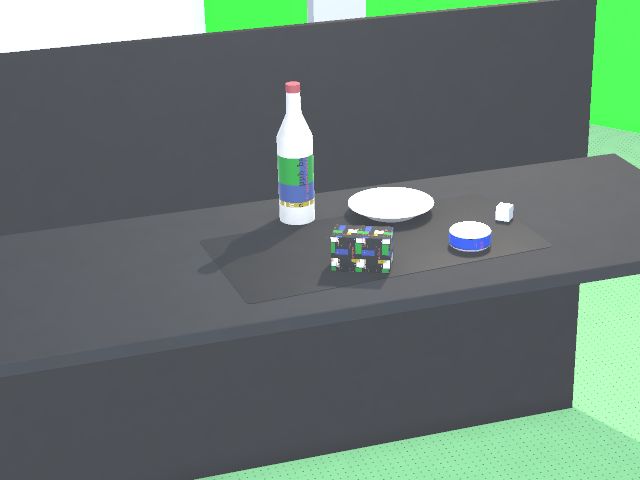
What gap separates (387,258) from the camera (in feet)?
8.186

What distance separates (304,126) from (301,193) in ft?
0.470

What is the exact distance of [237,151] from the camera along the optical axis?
2985mm

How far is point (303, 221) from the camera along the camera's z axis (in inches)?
108.04

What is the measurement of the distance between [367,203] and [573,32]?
2.392 feet

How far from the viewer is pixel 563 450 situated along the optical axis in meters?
3.368

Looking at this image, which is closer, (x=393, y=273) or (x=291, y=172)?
(x=393, y=273)

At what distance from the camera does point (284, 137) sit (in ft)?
8.783

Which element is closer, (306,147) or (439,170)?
(306,147)

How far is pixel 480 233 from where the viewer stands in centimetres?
258.9

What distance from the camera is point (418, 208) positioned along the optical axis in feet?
9.170

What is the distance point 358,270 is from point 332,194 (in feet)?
1.399

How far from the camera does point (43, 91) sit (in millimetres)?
2799

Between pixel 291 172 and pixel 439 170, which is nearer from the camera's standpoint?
pixel 291 172

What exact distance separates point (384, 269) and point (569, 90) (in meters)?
0.941

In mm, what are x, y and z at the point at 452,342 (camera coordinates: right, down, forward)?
(346, 268, 3364)

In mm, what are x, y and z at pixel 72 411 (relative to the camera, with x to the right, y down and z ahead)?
(-598, 414, 3111)
